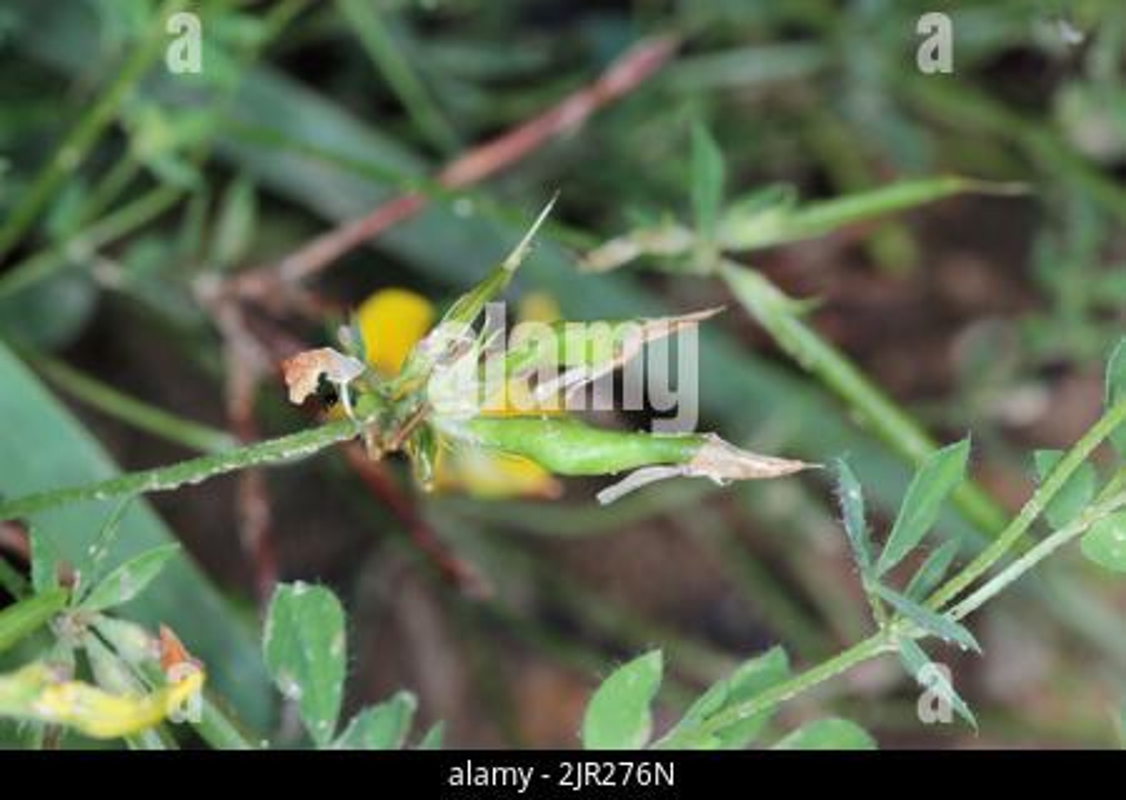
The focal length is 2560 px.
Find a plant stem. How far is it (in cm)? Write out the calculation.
Pixel: (849, 386)
Edges: (721, 261), (999, 528)
Apparent span = sqrt((999 - 721)^2 + (528 - 261)^2) = 385 px
Physical span ≈ 2.5 cm
Depth = focal length * physical span / apparent span = 2560 * 2.5 / 385 = 16.6 cm
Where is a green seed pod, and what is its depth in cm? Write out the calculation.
Pixel: (619, 451)
Edges: (446, 431), (804, 468)
Apparent span = sqrt((804 - 446)^2 + (468 - 431)^2) = 360 px
Physical span ≈ 1.7 cm
Depth = focal length * physical span / apparent span = 2560 * 1.7 / 360 = 12.1 cm
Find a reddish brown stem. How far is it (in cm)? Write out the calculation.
Pixel: (466, 168)
Edges: (241, 293), (676, 43)
Apparent span = sqrt((676 - 241)^2 + (293 - 43)^2) = 502 px
Physical span ≈ 3.6 cm
Depth = focal length * physical span / apparent span = 2560 * 3.6 / 502 = 18.4 cm
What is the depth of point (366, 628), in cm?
22.1
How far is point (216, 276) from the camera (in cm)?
18.7
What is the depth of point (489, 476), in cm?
19.9
